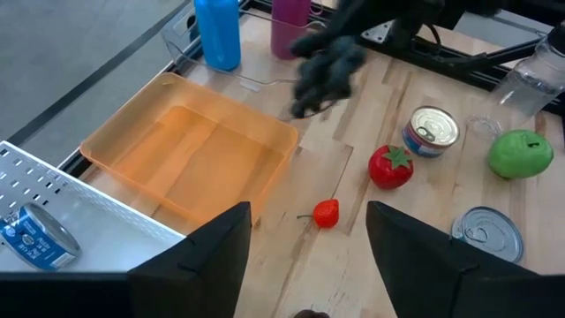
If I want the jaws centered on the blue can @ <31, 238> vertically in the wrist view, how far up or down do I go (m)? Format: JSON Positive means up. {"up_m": -0.124}
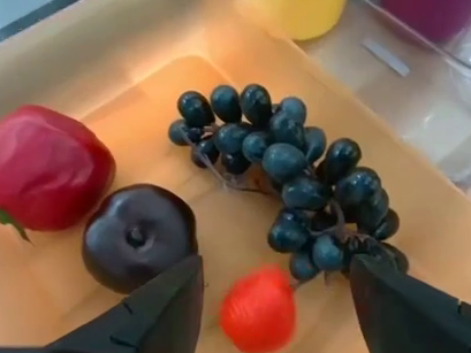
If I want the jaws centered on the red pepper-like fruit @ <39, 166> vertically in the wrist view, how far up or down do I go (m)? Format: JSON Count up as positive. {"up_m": 0.013}
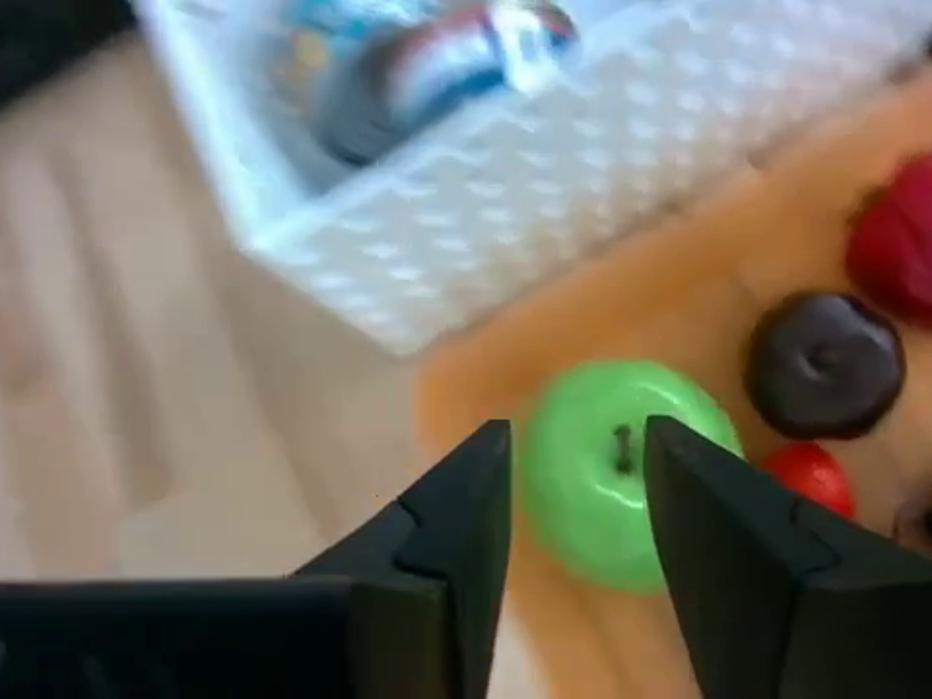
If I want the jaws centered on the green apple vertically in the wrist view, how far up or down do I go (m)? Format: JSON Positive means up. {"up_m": -0.056}
